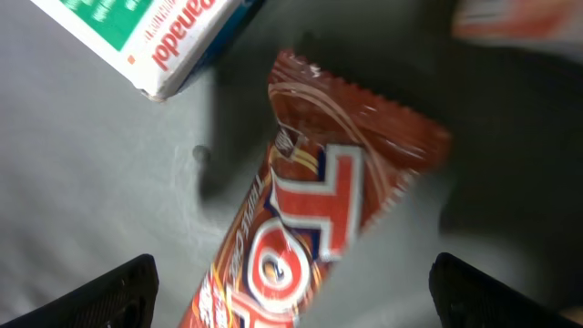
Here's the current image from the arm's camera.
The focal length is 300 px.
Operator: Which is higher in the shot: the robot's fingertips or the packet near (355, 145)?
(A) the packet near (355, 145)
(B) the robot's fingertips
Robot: A
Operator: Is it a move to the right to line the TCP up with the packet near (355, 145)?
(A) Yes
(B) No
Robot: A
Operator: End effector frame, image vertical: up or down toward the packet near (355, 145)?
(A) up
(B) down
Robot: A
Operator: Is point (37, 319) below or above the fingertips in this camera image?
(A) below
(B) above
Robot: A
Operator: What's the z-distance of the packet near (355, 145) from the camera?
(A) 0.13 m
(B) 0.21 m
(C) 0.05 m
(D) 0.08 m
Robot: D
